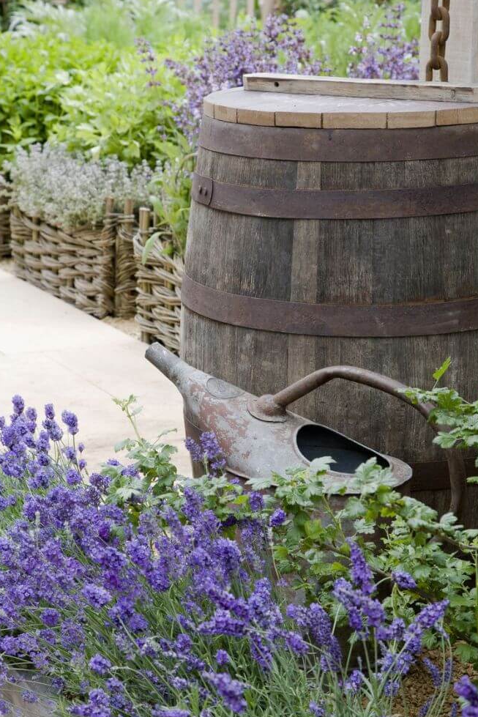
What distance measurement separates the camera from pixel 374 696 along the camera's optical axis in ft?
4.94

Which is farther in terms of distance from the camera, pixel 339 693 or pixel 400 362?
pixel 400 362

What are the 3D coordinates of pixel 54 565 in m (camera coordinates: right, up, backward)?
(-0.33, -0.36, -1.80)

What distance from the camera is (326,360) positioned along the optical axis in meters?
2.29

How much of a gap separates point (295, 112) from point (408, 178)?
0.29 meters

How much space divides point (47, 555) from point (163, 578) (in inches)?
8.3

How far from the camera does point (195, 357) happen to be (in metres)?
2.55

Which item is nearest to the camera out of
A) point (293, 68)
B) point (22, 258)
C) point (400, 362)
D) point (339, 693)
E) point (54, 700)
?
point (339, 693)

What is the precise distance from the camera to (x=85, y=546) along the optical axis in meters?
1.87

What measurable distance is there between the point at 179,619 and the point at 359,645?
53 cm

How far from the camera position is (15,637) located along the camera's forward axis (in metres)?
2.04

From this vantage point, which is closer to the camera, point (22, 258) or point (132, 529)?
point (132, 529)

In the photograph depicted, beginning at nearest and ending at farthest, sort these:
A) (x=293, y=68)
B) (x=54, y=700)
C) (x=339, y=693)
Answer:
(x=339, y=693) → (x=54, y=700) → (x=293, y=68)

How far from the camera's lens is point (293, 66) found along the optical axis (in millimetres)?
5150

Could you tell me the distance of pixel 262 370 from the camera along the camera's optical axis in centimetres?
236

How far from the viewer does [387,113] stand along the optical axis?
7.18 feet

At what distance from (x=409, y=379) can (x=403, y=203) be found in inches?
15.4

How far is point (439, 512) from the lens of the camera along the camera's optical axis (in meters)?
2.39

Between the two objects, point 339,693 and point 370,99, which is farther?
point 370,99

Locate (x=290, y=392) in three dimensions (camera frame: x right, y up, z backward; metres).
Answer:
(0.11, -0.07, -2.19)

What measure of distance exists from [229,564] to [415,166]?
99cm

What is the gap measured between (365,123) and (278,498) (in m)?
0.83

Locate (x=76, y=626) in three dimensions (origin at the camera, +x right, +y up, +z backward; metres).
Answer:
(-0.29, -0.48, -1.81)
